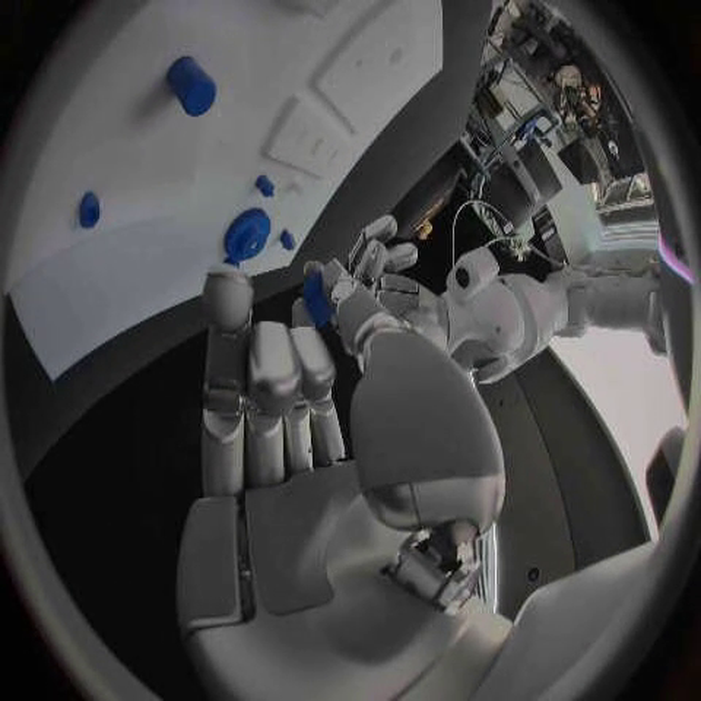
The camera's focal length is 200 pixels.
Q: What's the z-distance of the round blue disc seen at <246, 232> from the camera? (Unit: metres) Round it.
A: 0.18 metres
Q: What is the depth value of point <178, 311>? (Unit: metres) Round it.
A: 0.20 metres
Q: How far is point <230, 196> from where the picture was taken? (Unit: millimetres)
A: 142 millimetres
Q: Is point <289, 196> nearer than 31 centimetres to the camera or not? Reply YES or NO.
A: YES
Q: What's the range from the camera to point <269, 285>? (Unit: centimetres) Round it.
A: 38 centimetres
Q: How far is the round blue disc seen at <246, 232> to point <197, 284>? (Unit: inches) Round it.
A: 3 inches
